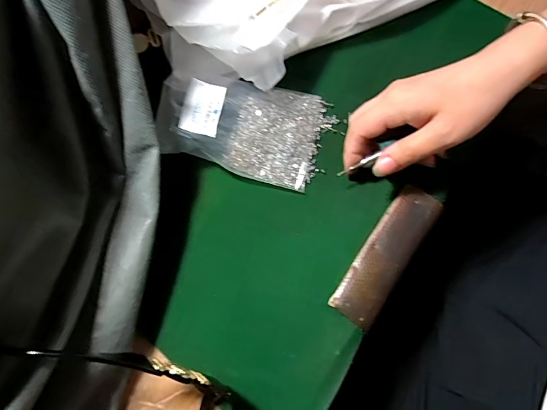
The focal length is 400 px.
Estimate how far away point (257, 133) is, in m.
0.31
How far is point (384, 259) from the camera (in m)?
0.31
